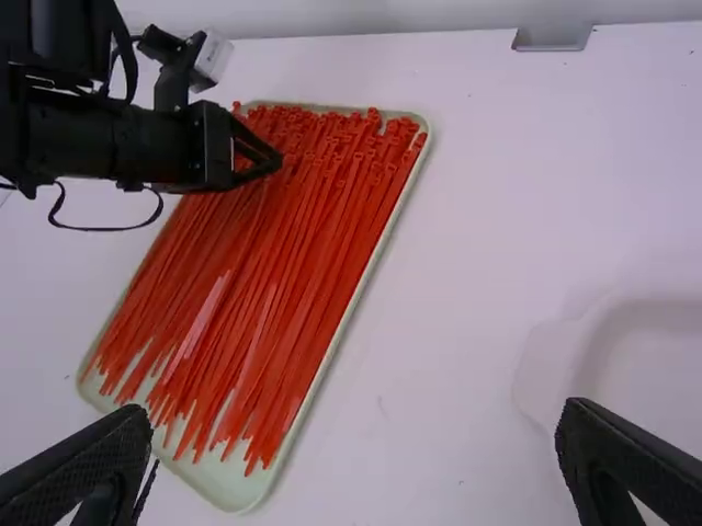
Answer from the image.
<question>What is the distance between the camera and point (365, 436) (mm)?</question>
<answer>308 mm from the camera.</answer>
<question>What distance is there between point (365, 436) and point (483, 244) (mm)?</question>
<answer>Around 169 mm, point to point.</answer>
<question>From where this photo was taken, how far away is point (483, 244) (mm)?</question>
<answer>I'd say 336 mm.</answer>
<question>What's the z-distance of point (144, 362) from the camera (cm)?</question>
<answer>Close to 41.5 cm.</answer>
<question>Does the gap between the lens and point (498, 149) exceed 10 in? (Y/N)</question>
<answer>Y</answer>
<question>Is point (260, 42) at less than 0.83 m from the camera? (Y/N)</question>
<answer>Y</answer>
